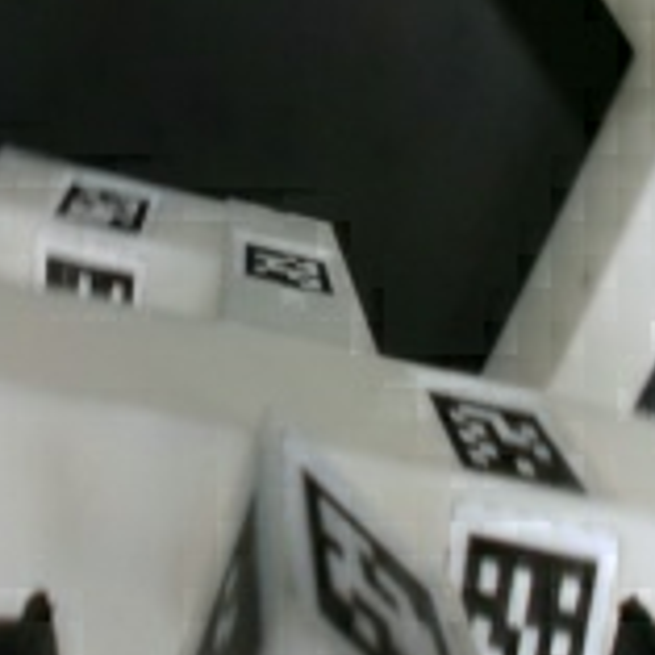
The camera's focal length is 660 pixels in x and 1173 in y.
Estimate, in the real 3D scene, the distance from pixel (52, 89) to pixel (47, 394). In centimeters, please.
Just about 10.4 centimeters.

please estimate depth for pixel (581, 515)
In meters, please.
Its depth is about 0.097 meters.

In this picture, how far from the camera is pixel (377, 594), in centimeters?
Somewhere near 7.3 centimeters.

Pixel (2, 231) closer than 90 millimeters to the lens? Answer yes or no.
No

